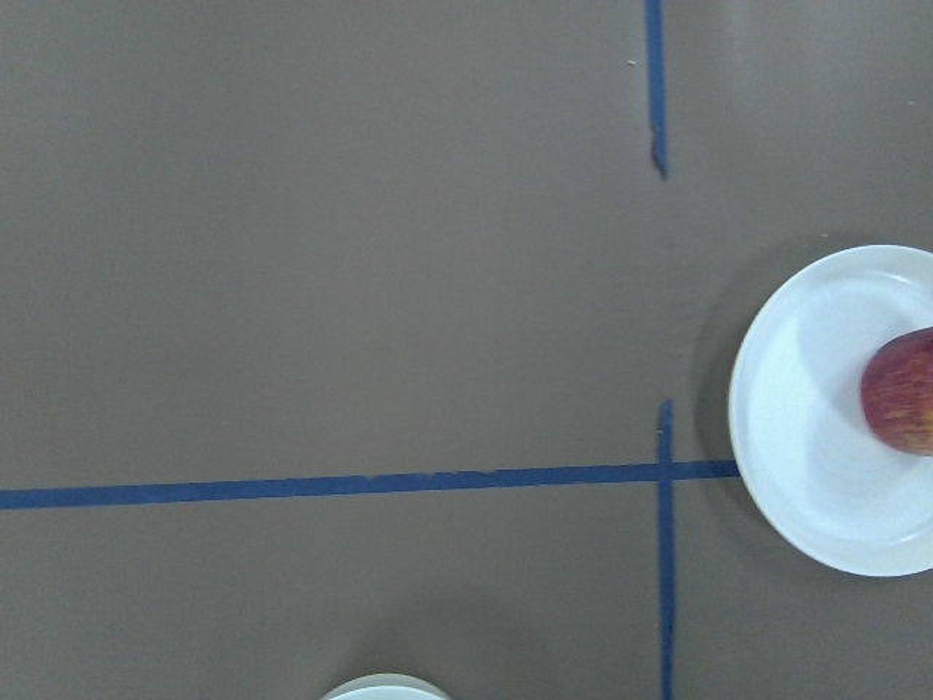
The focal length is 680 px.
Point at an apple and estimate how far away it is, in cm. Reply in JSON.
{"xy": [901, 390], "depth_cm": 34.7}
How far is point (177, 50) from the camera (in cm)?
35.1
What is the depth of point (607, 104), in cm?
36.2
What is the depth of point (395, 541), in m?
0.35
